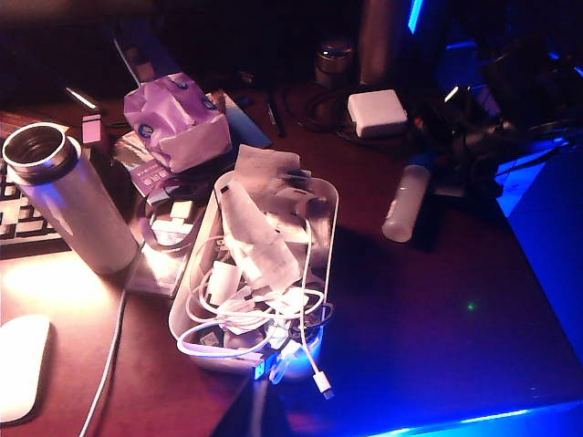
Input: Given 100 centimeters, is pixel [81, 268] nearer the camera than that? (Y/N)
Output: Y.
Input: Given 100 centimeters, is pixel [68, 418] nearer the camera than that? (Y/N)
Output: Y.
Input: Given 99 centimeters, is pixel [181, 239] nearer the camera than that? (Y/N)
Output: Y.
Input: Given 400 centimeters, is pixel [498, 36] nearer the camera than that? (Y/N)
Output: Y.
